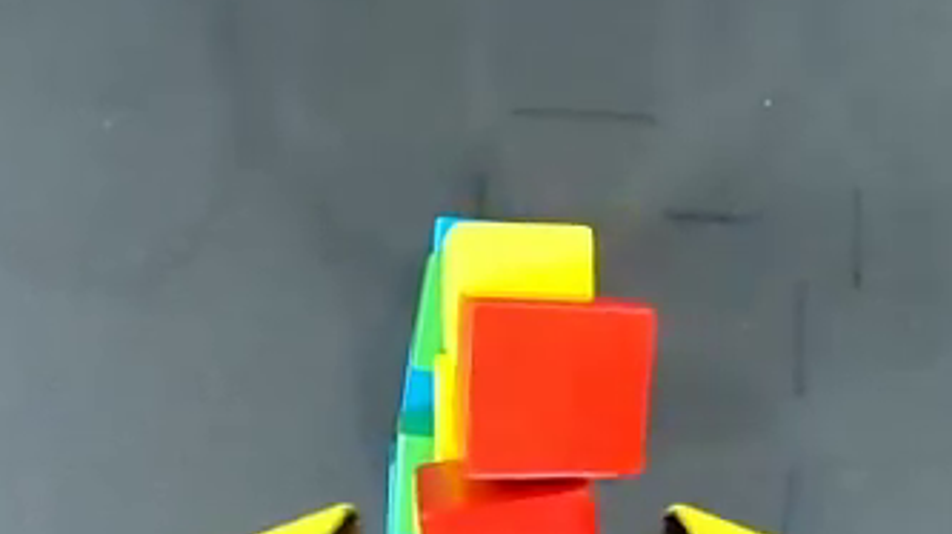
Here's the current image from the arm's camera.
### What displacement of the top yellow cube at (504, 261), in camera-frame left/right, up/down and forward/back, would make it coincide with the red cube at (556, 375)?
right 0.4 inches, down 0.8 inches, back 1.1 inches

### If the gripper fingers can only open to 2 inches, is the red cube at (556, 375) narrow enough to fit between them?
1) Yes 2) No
1

